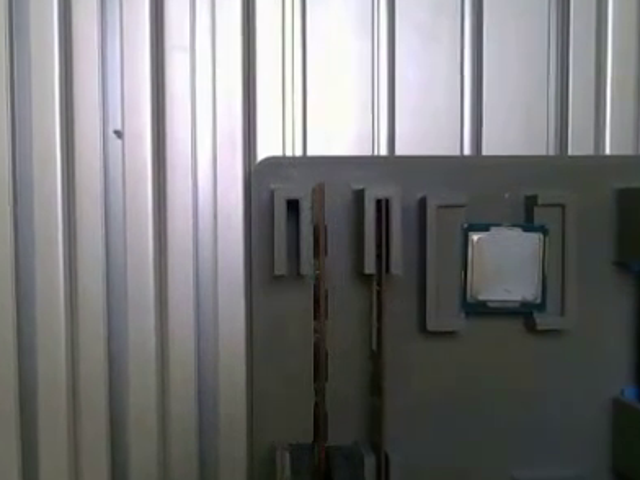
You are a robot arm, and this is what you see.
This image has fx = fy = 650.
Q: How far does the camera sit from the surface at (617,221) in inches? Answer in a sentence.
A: Seen from the camera, the surface at (617,221) lies at a depth of 11.4 inches.
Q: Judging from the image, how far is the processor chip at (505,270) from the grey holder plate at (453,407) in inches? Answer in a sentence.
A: A straight line from the processor chip at (505,270) to the grey holder plate at (453,407) would be 2.5 inches long.
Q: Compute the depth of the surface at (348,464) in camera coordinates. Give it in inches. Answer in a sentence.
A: Looking through the camera, the surface at (348,464) is about 5.6 inches away.
